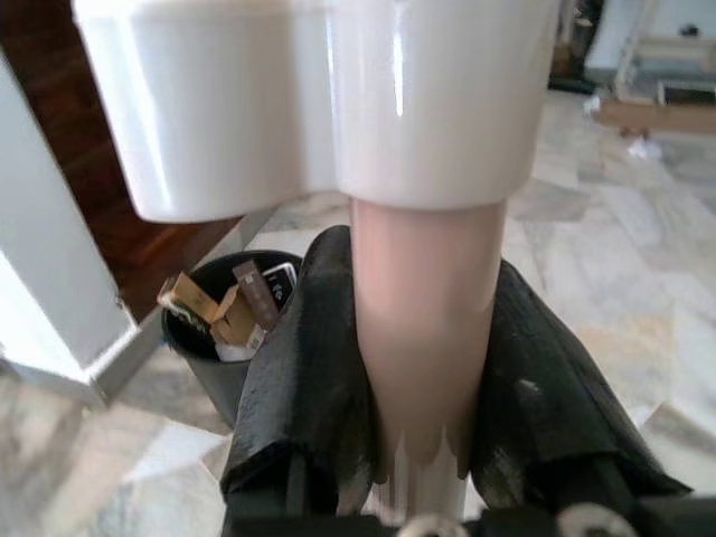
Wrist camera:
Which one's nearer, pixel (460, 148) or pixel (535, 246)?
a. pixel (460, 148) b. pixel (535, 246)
a. pixel (460, 148)
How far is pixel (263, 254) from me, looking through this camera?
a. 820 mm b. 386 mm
a. 820 mm
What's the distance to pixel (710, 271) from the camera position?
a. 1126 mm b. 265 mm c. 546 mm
a. 1126 mm
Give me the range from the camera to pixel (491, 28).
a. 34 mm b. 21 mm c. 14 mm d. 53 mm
d. 53 mm
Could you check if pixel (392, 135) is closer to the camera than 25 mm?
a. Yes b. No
b. No
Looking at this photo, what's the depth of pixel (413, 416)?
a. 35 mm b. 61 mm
b. 61 mm
